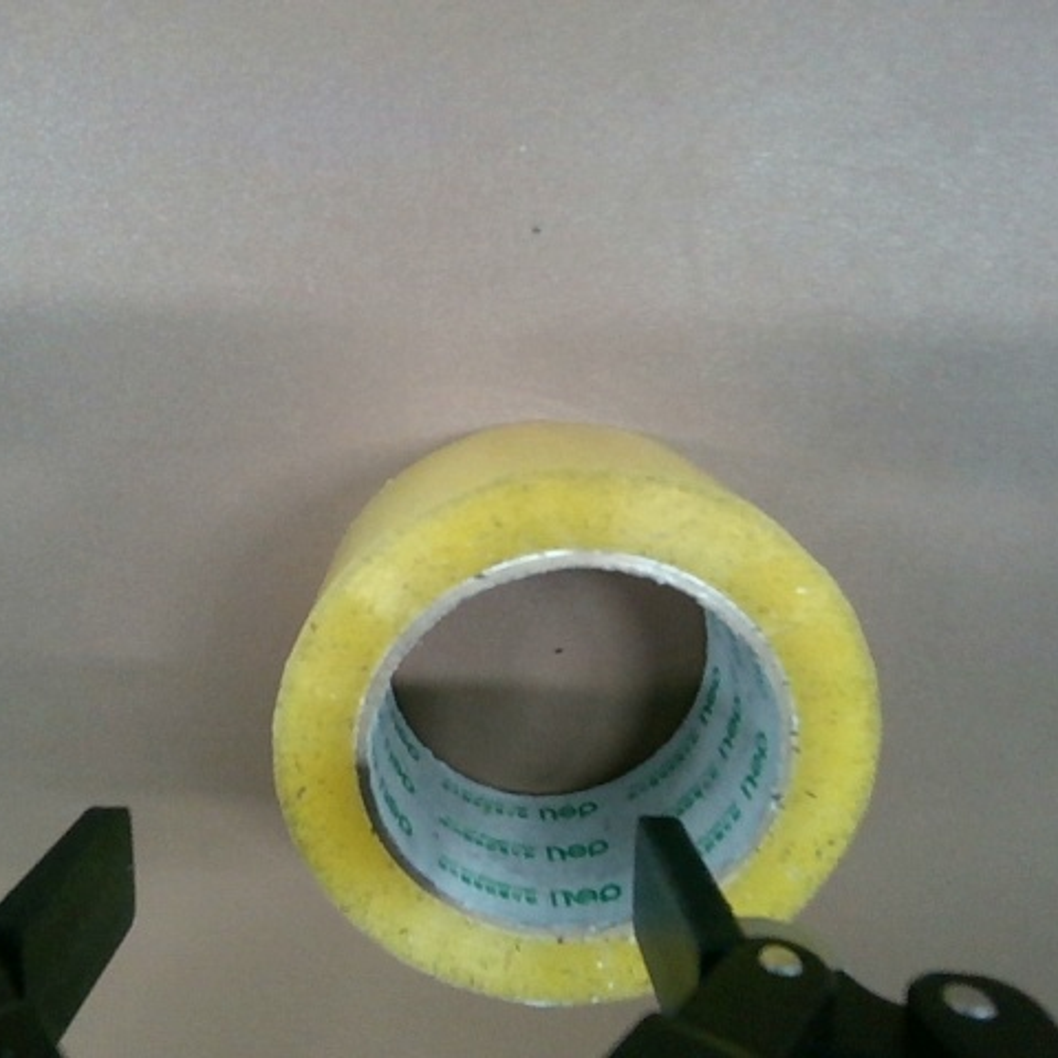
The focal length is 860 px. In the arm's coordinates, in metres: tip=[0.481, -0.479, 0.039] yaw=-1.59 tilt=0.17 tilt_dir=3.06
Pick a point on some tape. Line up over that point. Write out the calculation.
Tape: pixel (576, 710)
Going straight down, the gripper lands at: (385, 861)
Offset right in the image ≈ 0.043 m
Offset up in the image ≈ 0.010 m
Image right, in the arm's axes = (cos(yaw), sin(yaw)) = (cos(-1.59), sin(-1.59)) = (-0.019, -1.000)
Image up, in the arm's axes = (-sin(yaw), cos(yaw)) = (1.000, -0.019)
Move = offset right × image right + offset up × image up = 0.043 × (-0.019, -1.000) + 0.010 × (1.000, -0.019) = (0.009, -0.043) m
Goal = tip + move = (0.481, -0.479) + (0.009, -0.043) = (0.490, -0.522) m
Length of the move = √(0.009² + (-0.043)²) = 0.044 m
Already lined up (within 0.02 m)? 0.044 ≥ 0.02, so no
